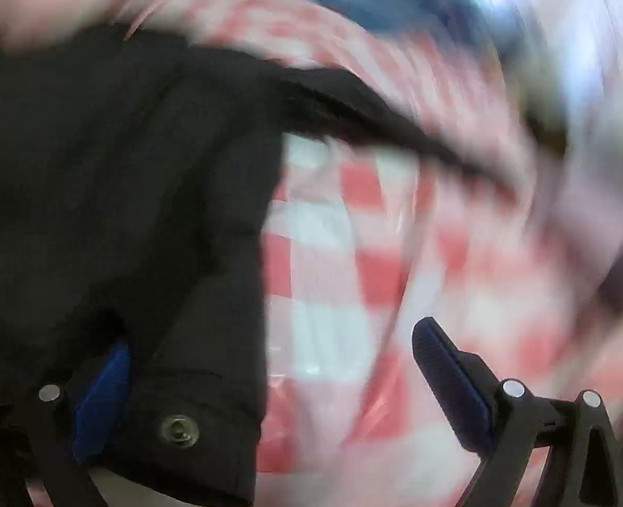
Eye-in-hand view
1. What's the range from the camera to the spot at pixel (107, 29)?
approximately 35.6 cm
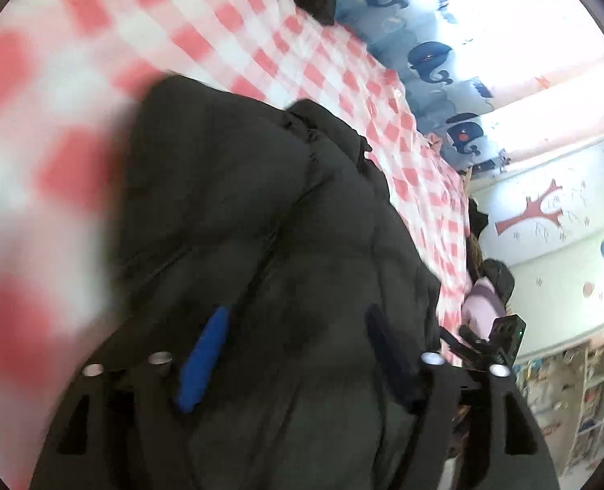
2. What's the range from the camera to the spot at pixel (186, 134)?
approximately 13.1 cm
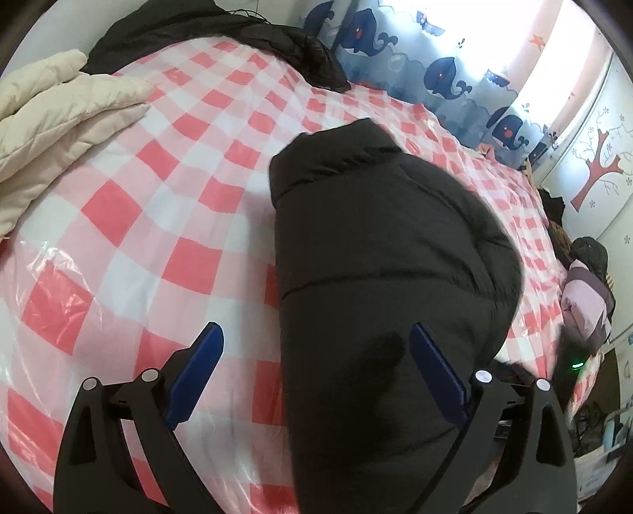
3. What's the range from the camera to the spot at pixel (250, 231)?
approximately 29.0 cm
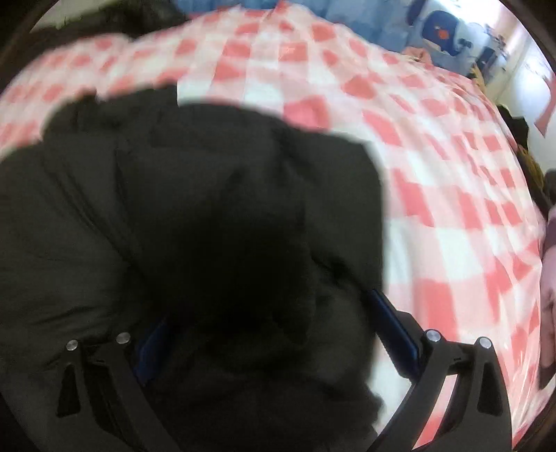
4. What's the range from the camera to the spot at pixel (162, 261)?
approximately 11.9 cm
